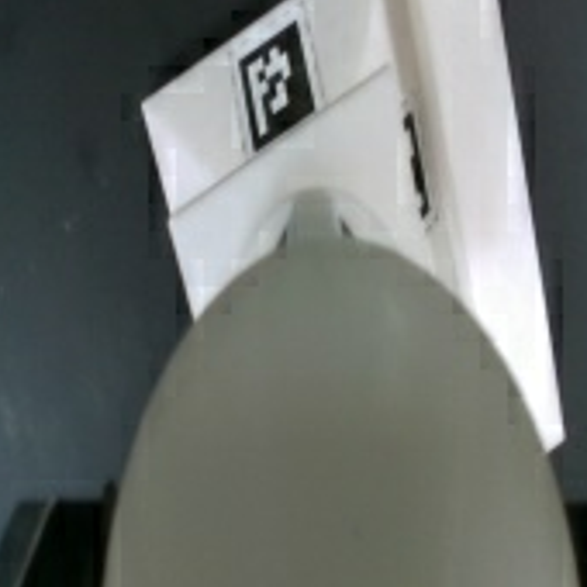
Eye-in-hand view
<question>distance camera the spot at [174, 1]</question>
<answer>177 millimetres</answer>
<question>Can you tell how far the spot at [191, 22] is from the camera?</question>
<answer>178 millimetres</answer>
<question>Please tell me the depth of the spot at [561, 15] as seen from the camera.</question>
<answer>183 millimetres</answer>
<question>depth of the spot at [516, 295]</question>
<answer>167 millimetres</answer>
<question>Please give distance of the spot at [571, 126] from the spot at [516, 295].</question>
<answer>49 millimetres</answer>
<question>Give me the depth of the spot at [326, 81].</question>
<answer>163 millimetres</answer>
